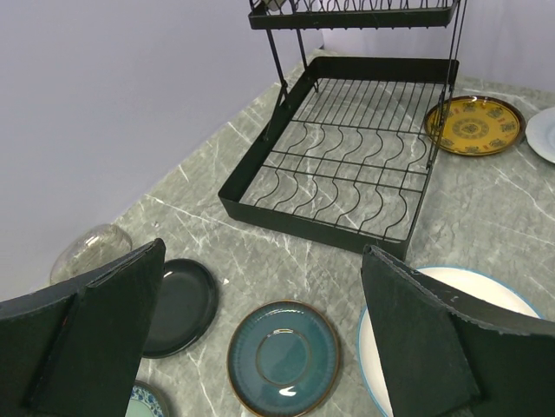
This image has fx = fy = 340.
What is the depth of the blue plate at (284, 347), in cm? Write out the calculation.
Real span ≈ 13.8 cm
Edges: (227, 358), (338, 358)
Span in the image = 338 - 227 = 111 px
Depth = focal length * real span / span in the image = 340 * 13.8 / 111 = 42.3 cm
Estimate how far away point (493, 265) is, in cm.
43.1
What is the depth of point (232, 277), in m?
0.514
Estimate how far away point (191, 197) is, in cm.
64.3
